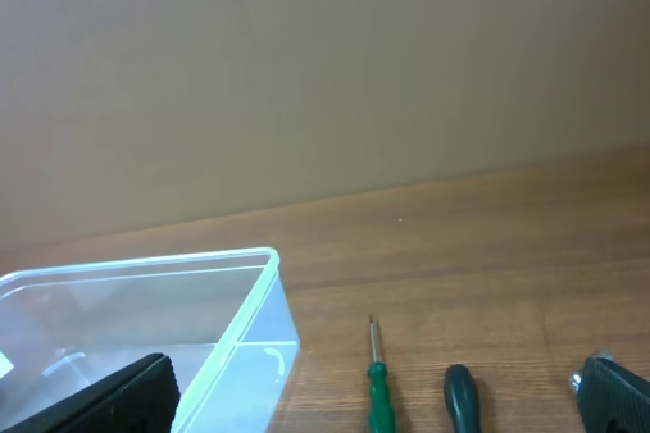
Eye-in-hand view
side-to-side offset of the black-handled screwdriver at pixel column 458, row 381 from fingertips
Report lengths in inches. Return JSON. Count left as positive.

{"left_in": -2.1}

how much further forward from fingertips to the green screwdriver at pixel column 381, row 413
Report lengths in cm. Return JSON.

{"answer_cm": 13.1}

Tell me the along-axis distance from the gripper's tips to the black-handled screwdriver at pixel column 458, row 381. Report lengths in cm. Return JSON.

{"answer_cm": 14.6}

